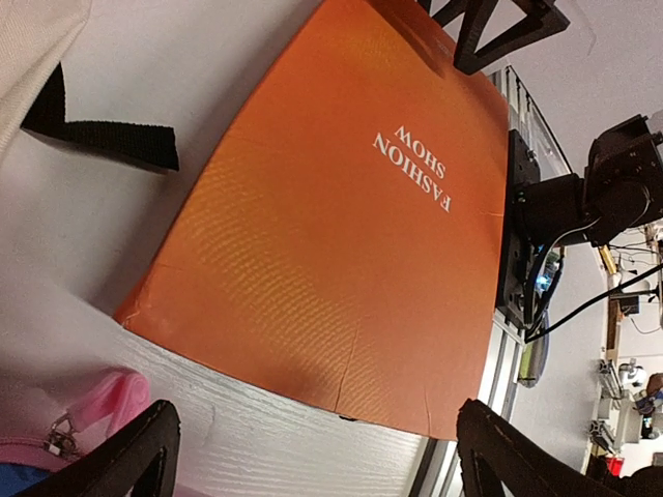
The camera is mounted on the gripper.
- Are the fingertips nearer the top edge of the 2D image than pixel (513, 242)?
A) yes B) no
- B
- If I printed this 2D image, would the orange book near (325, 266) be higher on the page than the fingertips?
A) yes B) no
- A
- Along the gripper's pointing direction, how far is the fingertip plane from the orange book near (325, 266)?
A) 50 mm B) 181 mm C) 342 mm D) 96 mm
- A
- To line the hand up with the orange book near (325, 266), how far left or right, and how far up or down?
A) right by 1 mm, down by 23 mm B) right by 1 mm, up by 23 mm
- B
